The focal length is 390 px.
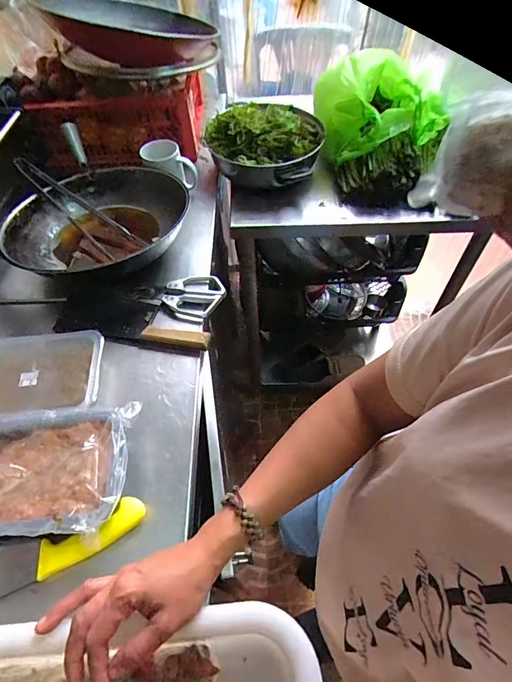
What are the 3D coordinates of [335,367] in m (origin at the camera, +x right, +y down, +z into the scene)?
(0.273, 0.090, 1.332)

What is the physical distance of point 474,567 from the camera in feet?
0.73

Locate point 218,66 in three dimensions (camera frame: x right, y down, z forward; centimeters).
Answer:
(-8.6, -63.4, 90.1)

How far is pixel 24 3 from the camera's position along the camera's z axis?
78.6 centimetres

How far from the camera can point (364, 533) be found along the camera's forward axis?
35.0 cm

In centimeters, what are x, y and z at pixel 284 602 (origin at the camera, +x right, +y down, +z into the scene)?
(7.9, 72.3, 108.0)

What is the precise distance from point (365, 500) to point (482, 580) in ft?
0.43

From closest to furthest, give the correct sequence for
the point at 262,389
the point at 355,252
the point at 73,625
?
1. the point at 73,625
2. the point at 355,252
3. the point at 262,389

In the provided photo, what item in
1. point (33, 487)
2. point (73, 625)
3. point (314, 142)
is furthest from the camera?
point (314, 142)

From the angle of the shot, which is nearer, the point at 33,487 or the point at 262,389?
the point at 33,487

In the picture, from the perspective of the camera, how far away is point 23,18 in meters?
0.81

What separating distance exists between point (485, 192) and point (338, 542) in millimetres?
414

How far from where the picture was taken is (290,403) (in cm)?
140.8

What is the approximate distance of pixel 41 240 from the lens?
72.9cm

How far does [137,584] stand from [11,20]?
1092 mm

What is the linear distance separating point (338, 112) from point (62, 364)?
71.4 centimetres

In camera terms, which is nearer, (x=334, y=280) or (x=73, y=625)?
(x=73, y=625)

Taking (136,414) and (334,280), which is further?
(334,280)

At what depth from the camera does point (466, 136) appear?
40.1 cm

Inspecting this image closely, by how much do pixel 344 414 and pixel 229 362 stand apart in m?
1.12

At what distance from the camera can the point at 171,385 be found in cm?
60.0

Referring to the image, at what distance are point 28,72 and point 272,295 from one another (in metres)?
0.85

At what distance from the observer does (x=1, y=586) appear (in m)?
0.45
